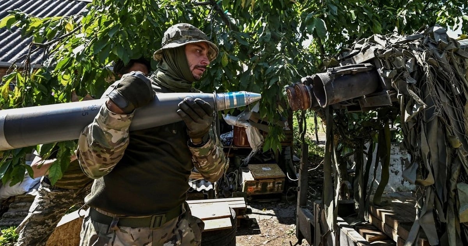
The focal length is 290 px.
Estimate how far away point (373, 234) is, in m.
2.38
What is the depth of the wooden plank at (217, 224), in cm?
335.5
